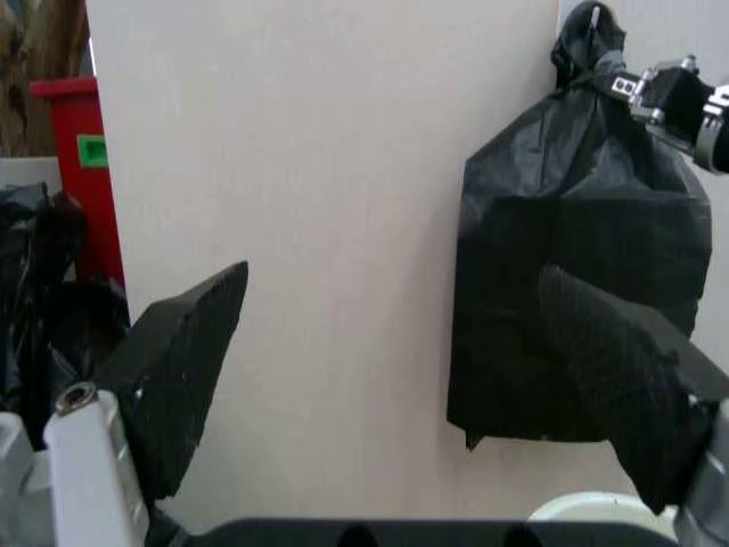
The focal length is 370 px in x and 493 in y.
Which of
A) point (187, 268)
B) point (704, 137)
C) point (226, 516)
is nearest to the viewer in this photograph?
point (704, 137)

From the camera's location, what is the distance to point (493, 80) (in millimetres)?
471

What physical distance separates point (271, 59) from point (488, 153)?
0.279 metres

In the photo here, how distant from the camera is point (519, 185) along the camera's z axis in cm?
42.6

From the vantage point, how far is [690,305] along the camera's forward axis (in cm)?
43.5

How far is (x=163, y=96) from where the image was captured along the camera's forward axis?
1.515 ft

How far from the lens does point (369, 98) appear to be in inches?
18.54

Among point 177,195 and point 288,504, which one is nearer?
point 177,195

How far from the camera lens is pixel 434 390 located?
21.98 inches

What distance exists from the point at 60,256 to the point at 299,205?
35.2cm

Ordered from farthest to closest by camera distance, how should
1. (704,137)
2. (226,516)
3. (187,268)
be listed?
(226,516) > (187,268) > (704,137)

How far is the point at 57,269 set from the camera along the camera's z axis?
51.4 cm

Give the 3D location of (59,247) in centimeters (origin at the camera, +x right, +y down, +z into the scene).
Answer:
(-43.4, -3.0, 52.3)

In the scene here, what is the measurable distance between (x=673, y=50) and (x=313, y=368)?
22.54 inches

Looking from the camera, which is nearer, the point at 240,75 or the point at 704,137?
the point at 704,137

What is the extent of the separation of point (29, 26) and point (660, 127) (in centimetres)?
112.0

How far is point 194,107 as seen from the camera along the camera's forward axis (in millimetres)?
466

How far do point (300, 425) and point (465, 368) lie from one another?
258mm

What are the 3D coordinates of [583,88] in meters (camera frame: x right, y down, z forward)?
(0.251, -0.160, 0.419)

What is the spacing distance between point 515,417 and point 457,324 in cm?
11.8

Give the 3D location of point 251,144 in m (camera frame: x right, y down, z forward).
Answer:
(-0.145, -0.128, 0.477)

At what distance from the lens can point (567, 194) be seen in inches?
16.49

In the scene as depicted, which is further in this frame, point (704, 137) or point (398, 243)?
point (398, 243)
